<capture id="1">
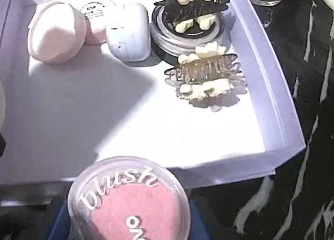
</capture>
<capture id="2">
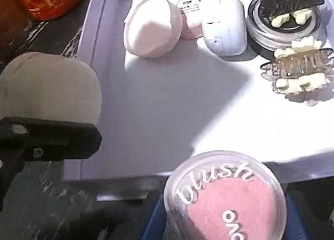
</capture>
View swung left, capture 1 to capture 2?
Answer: Yes
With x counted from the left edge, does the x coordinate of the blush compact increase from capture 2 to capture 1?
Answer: No
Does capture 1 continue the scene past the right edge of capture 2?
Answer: Yes
